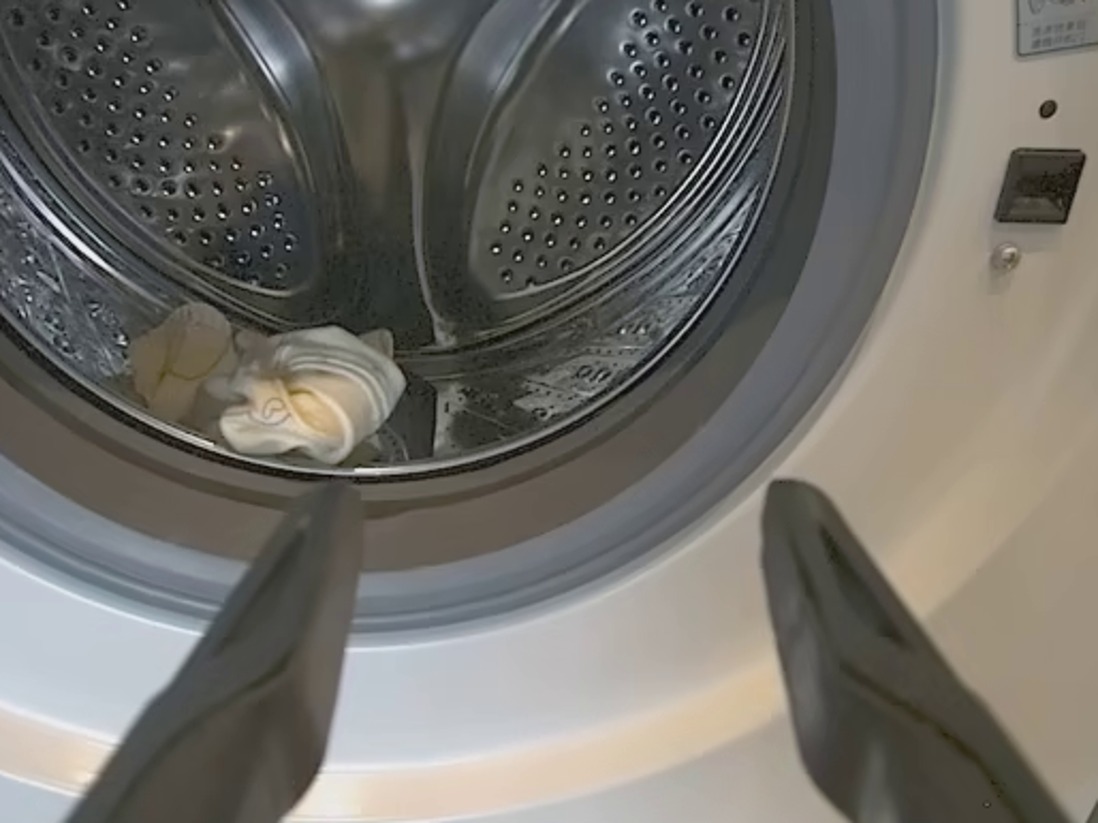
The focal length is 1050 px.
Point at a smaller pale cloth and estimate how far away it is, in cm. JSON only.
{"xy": [315, 387], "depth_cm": 40.8}
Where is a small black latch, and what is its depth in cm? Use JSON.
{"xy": [1037, 195], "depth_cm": 29.6}
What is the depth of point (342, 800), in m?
0.398
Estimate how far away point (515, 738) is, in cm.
39.8
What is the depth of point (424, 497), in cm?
40.0
